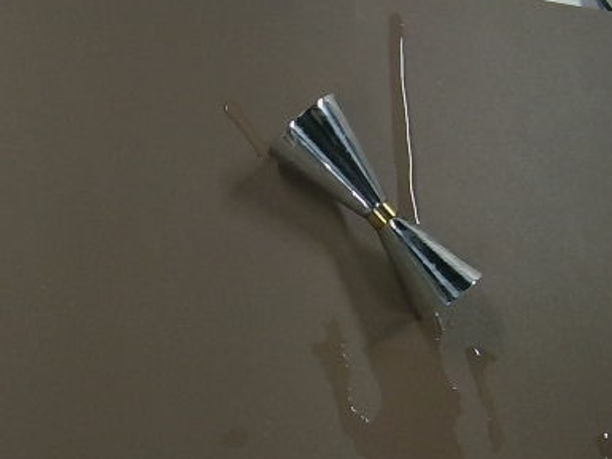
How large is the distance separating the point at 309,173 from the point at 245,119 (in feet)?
0.167

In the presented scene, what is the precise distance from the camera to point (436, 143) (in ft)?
1.415

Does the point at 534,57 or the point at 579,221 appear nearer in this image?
the point at 579,221

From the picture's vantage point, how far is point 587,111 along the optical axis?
46.6cm

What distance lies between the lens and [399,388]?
0.376 meters

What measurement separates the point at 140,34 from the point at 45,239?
0.425ft

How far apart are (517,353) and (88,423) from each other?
0.223 meters

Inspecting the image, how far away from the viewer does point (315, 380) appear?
1.199ft

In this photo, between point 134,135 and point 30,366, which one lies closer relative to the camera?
point 30,366

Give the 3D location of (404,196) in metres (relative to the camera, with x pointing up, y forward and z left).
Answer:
(0.018, 0.415, -0.054)

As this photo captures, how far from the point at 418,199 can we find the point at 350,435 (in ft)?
0.444

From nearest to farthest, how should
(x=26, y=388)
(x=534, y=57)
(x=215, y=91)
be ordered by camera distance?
(x=26, y=388) → (x=215, y=91) → (x=534, y=57)

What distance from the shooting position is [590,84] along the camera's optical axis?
474mm

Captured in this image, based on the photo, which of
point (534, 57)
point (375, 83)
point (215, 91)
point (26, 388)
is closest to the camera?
point (26, 388)

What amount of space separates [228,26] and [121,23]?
60 mm

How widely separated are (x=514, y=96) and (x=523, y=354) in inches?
6.13

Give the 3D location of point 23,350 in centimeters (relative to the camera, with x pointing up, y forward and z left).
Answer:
(-5.6, 33.2, 13.1)

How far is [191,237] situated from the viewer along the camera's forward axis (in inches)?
14.68

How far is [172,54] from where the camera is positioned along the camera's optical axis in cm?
40.5

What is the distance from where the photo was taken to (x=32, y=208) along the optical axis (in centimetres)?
35.5

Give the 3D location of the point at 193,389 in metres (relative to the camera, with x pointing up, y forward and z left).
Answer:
(-0.077, 0.348, 0.054)

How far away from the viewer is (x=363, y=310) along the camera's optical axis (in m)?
0.385

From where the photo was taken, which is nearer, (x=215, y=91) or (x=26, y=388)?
(x=26, y=388)
